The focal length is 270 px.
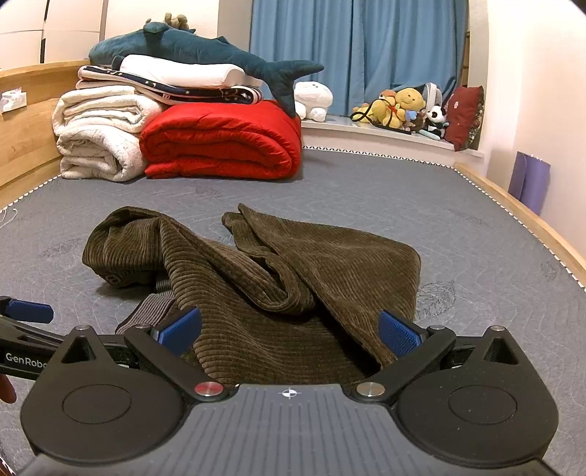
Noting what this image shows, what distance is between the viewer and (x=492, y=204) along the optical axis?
0.845m

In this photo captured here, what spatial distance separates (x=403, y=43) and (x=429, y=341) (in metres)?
2.181

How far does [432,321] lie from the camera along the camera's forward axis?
0.370 metres

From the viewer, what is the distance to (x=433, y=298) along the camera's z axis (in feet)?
1.365

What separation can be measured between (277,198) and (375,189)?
0.341m

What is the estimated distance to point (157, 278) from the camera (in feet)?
1.236

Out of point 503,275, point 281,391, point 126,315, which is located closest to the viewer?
point 281,391

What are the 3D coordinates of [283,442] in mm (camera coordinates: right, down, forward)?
(-2, 37, 42)

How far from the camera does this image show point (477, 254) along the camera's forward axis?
542 mm

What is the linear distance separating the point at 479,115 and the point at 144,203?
1.531 metres

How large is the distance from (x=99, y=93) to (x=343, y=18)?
1.638 metres

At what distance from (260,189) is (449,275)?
58.8 centimetres

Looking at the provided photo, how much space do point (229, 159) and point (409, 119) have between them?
41.69 inches

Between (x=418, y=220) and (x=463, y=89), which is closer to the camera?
(x=418, y=220)

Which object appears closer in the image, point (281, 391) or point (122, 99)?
point (281, 391)

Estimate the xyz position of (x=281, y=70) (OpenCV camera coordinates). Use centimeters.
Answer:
(-3.5, -63.8, 84.2)

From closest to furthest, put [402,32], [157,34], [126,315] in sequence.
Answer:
[126,315]
[157,34]
[402,32]

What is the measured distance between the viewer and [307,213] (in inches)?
26.91

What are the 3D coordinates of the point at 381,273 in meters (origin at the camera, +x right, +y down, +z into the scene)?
(0.137, 0.041, 0.400)

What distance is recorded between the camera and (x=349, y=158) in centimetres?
121.9

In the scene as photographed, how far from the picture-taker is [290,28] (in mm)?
1483

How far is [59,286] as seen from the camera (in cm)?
38.1

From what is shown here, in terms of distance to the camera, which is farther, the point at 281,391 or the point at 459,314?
the point at 459,314
